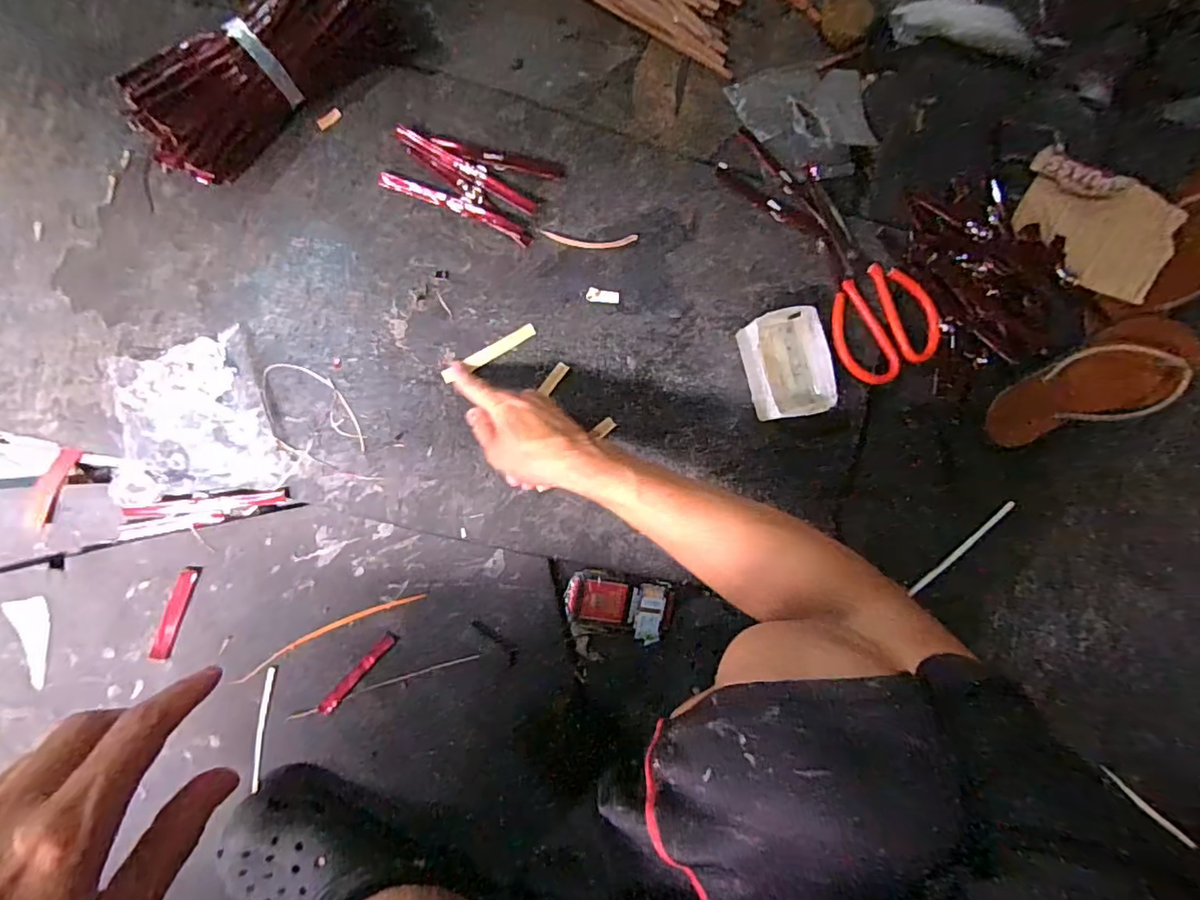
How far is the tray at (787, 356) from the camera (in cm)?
54.1
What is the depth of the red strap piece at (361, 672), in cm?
53.0
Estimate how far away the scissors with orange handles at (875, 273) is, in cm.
56.9
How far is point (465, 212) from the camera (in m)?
0.53
